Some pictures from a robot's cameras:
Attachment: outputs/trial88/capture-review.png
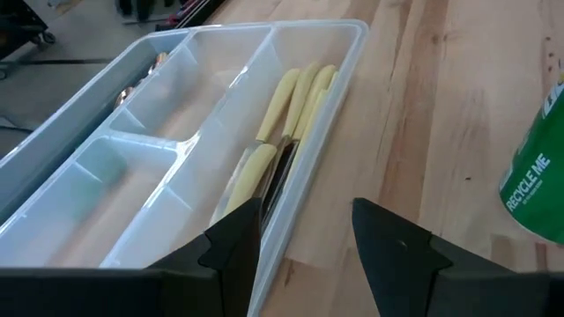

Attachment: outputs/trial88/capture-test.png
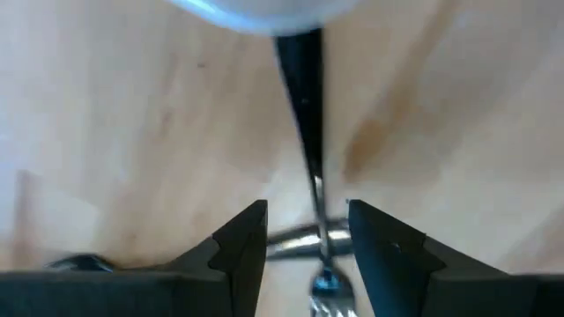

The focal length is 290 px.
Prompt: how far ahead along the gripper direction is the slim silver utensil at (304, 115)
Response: 12 millimeters

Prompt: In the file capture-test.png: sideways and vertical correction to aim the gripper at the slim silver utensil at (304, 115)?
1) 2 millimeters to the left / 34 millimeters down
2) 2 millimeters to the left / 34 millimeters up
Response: 2) 2 millimeters to the left / 34 millimeters up

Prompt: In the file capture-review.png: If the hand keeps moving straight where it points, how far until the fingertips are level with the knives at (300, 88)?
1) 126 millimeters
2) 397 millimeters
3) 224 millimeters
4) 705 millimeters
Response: 3) 224 millimeters

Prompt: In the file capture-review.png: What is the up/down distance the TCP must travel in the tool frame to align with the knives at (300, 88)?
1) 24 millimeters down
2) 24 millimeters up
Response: 2) 24 millimeters up

